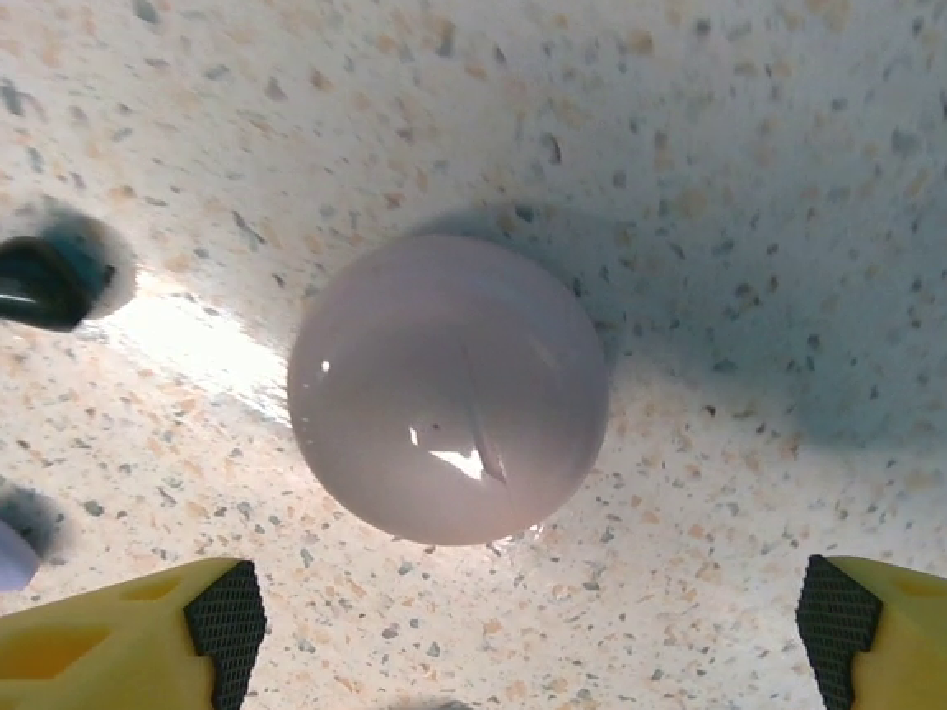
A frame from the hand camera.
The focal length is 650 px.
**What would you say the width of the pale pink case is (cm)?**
5.1 centimeters.

